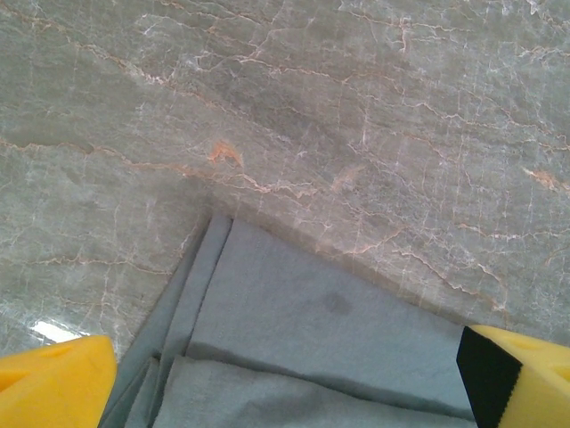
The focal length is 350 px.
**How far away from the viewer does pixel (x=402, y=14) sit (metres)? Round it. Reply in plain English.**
The distance between the lens and pixel (x=402, y=14) is 0.22 metres.

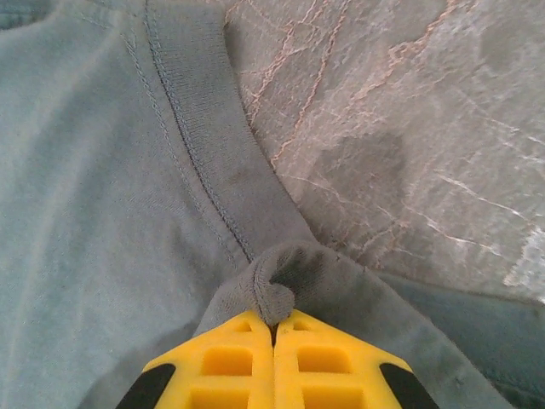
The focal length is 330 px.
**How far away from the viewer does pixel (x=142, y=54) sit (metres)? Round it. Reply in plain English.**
The distance between the lens and pixel (x=142, y=54) is 0.12 metres.

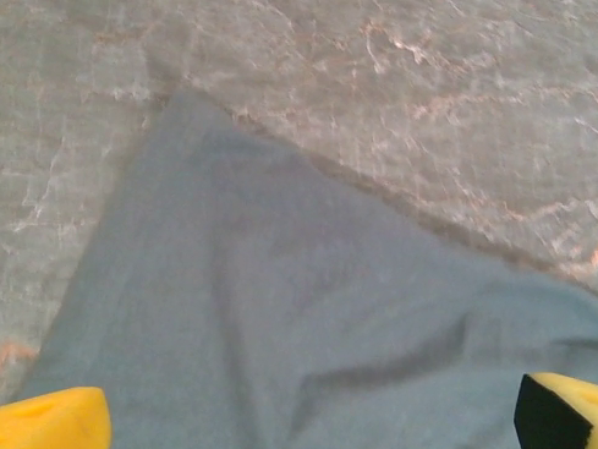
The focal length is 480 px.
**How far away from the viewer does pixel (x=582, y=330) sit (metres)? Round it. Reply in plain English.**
The distance between the lens and pixel (x=582, y=330) is 0.28 metres.

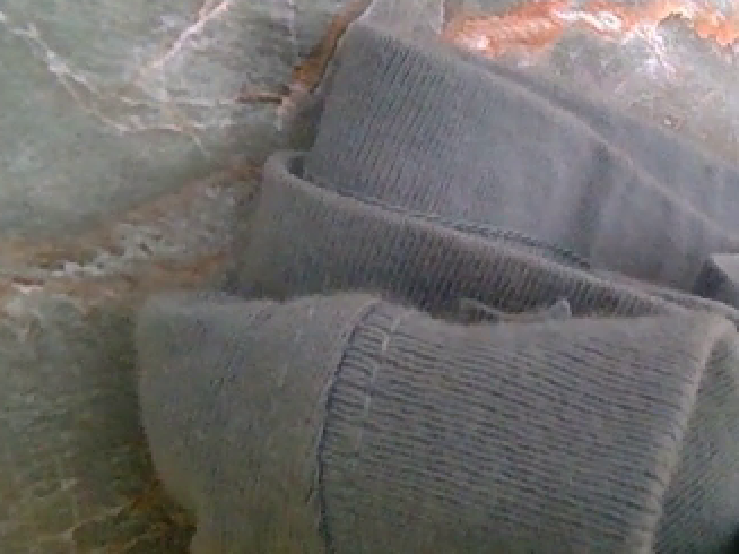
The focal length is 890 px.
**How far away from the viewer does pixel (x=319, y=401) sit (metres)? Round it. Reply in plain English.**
The distance between the lens and pixel (x=319, y=401) is 0.07 metres.

